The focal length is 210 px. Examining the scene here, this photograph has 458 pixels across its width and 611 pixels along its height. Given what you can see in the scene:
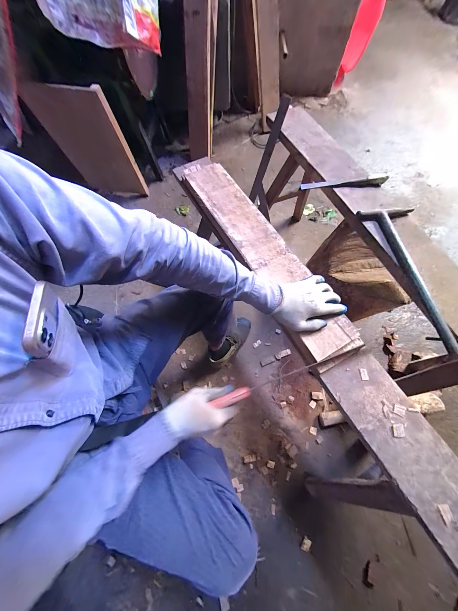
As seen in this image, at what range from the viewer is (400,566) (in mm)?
668

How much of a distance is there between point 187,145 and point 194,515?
5.758 ft

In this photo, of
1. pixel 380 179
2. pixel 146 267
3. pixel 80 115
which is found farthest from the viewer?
pixel 80 115

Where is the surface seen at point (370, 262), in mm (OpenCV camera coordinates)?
(525, -160, 768)

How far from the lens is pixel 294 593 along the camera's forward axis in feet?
2.170

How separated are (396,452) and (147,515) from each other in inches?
19.02

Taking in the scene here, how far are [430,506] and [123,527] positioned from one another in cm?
55.0

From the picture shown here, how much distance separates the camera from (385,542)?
0.690 meters

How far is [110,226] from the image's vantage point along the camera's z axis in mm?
271

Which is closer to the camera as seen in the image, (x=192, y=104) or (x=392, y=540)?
(x=392, y=540)

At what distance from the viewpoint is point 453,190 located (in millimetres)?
1333

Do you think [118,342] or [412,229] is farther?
[412,229]

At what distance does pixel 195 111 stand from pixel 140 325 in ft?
4.781

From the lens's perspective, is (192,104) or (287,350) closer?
(287,350)

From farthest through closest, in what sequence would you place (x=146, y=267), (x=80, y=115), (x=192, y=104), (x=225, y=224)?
(x=192, y=104), (x=80, y=115), (x=225, y=224), (x=146, y=267)

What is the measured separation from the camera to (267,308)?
0.422 metres

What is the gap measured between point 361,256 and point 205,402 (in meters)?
0.749

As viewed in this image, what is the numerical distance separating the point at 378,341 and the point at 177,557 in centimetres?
102.0

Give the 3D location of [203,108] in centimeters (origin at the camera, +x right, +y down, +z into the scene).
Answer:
(-15.5, -119.8, 125.4)

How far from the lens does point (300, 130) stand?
74.0 cm

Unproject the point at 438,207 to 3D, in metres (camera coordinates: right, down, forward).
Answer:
(1.291, -0.604, 1.276)

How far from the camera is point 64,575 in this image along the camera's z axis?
2.203 feet

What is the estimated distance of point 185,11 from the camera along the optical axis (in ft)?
3.215
